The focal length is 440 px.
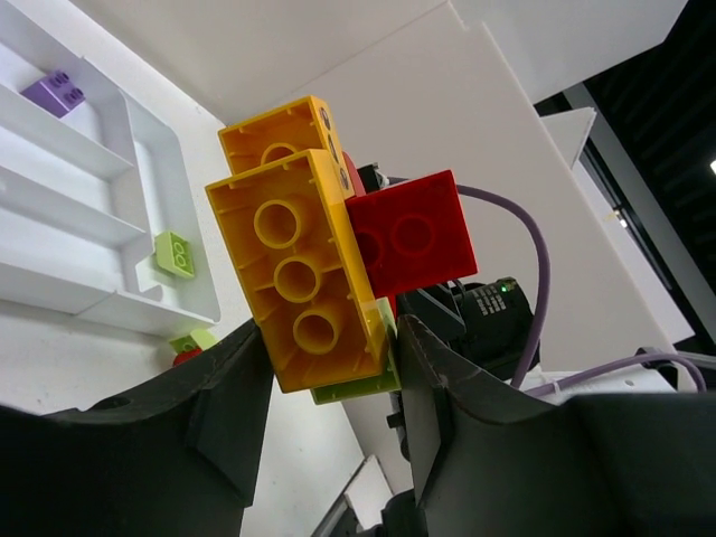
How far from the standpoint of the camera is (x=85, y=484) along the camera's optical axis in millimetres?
50

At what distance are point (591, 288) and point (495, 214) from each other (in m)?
0.203

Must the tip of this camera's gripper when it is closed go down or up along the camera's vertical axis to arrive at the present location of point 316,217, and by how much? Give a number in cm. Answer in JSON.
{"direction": "up", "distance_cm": 3.2}

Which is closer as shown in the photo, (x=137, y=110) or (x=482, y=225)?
(x=137, y=110)

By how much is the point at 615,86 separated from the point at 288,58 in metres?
2.941

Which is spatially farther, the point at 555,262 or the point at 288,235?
the point at 555,262

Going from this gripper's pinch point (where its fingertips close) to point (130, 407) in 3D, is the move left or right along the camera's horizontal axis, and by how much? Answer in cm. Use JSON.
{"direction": "left", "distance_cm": 3.2}

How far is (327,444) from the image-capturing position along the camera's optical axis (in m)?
0.649

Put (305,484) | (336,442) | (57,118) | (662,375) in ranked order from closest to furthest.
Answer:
(57,118) → (662,375) → (305,484) → (336,442)

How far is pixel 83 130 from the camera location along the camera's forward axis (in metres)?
0.431

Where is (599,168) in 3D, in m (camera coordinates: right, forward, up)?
(1.665, 3.023, 0.741)

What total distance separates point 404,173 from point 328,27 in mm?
291

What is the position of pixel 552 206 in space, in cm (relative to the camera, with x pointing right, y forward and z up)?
(33.5, 75.9, 11.9)

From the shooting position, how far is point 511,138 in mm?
786

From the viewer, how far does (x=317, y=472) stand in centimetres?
57.8

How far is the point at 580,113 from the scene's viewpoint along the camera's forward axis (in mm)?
1291

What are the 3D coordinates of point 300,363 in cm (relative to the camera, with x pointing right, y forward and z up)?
(-1.8, 13.3, -2.7)

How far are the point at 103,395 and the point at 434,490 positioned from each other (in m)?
0.313

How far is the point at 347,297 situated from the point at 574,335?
71.6 centimetres

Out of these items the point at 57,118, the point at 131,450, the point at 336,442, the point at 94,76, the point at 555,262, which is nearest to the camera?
the point at 131,450

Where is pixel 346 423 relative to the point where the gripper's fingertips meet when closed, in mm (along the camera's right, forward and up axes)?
(-18, 615, -244)

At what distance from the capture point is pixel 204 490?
0.079 metres

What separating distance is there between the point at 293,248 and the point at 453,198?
5.0 centimetres

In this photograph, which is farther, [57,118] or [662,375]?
[662,375]

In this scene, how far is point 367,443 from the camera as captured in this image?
2.653 feet

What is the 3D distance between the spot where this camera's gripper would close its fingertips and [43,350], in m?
0.253

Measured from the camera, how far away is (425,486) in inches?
3.78
